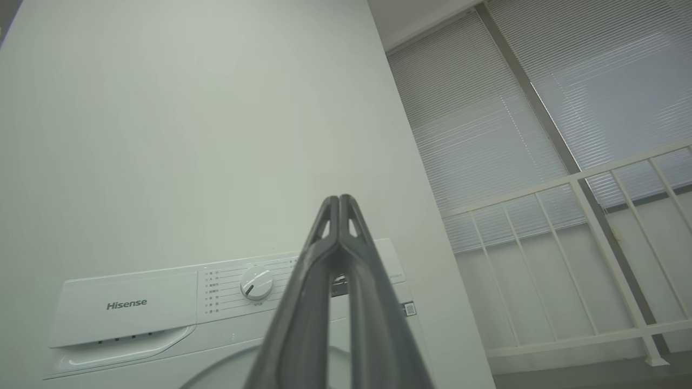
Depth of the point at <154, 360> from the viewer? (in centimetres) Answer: 37.6 cm
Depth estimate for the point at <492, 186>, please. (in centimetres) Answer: 201.8 cm
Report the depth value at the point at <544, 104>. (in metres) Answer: 1.947 m
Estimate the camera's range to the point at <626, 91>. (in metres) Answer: 1.718 m
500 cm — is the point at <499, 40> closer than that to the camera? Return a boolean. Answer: true
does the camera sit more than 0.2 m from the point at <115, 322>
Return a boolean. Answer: true
